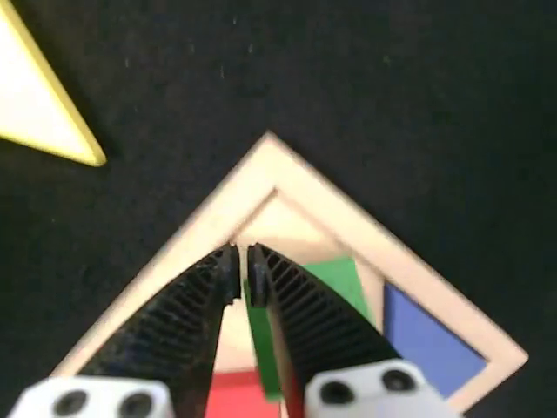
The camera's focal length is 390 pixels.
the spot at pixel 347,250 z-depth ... 5 inches
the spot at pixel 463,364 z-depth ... 5 inches
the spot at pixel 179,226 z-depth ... 5 inches
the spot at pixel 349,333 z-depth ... 4 inches
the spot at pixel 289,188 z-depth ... 5 inches
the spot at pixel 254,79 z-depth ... 5 inches
